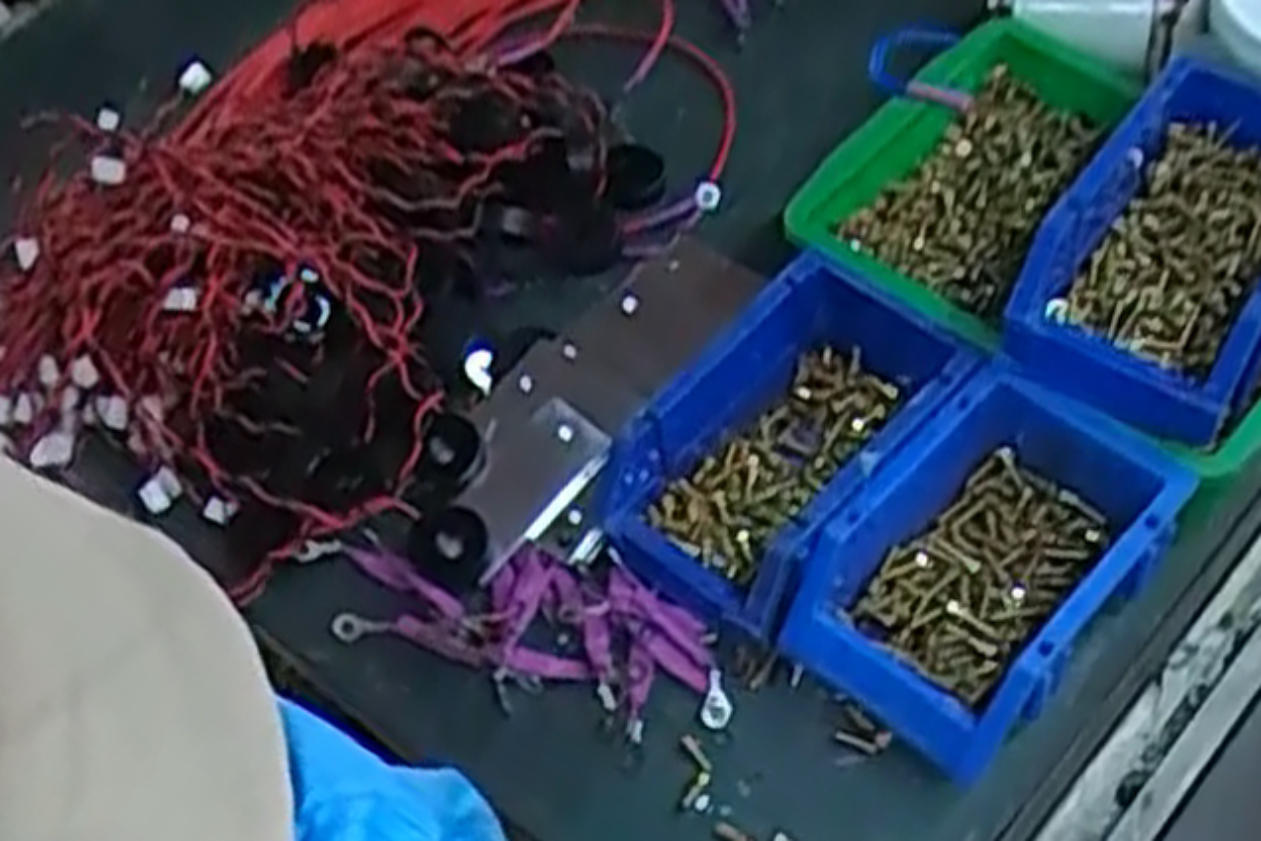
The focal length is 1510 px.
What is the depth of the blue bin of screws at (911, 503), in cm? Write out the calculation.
Opposite edges: (1094, 410), (858, 707)
Physical size: about 16.6 cm
Size in the image = sqrt((1094 - 858)^2 + (707 - 410)^2) = 379 px
Depth = focal length * physical size / size in the image = 1510 * 16.6 / 379 = 66.1 cm
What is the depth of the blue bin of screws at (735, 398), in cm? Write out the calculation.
Opposite edges: (881, 293), (656, 588)
Physical size: about 17.0 cm
Size in the image = sqrt((881 - 656)^2 + (588 - 293)^2) = 371 px
Depth = focal length * physical size / size in the image = 1510 * 17.0 / 371 = 69.2 cm
